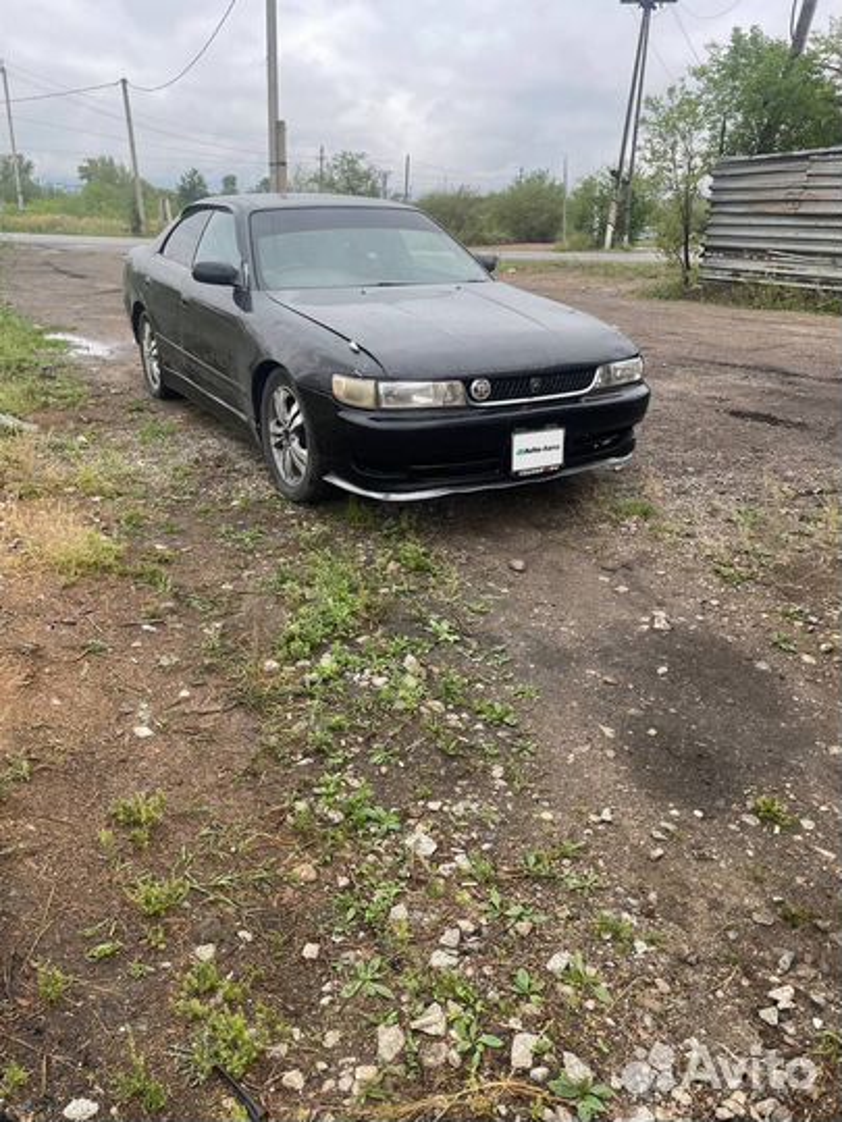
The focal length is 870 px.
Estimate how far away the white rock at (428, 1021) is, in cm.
183.7
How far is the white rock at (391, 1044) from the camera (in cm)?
179.8
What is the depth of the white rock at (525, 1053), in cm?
178.4
